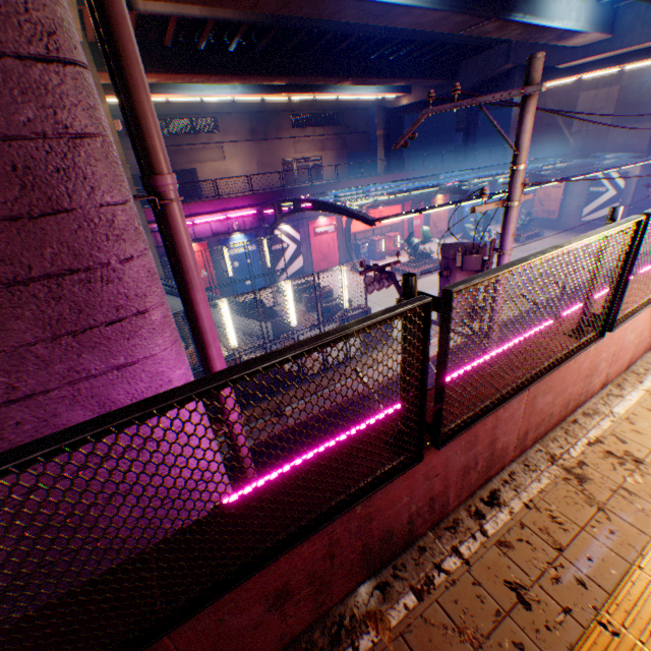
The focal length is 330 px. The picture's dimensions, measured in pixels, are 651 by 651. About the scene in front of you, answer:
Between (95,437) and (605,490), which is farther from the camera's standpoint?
(605,490)

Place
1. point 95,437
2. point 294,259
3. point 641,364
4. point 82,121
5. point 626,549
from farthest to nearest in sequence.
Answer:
point 294,259 → point 641,364 → point 626,549 → point 82,121 → point 95,437

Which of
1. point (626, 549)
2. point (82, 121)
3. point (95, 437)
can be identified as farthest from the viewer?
point (626, 549)

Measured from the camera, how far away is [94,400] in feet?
8.46

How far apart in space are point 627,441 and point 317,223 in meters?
25.5

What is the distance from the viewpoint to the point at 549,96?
1235 inches

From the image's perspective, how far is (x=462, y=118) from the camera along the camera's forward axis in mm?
43531

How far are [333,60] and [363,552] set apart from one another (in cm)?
2827

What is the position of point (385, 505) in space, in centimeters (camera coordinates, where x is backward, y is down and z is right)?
(-225, 124, 41)

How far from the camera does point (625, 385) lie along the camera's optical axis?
13.6ft

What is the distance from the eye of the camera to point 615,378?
4.25 meters

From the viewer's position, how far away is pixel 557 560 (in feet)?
8.32

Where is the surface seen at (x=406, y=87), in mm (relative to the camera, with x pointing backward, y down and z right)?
(-32094, -23418, 7973)

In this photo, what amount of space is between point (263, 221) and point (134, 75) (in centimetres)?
2197

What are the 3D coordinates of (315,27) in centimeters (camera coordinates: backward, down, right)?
(-1806, -1651, -54)

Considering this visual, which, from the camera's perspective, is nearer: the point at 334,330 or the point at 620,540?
the point at 334,330

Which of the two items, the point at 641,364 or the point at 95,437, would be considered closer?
the point at 95,437

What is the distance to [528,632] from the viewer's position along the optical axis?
2186 mm

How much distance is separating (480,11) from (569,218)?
26205 mm

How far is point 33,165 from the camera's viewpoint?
1.95 m

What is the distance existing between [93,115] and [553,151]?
42028mm

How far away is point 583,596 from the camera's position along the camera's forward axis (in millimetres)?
2326

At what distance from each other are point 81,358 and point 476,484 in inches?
138
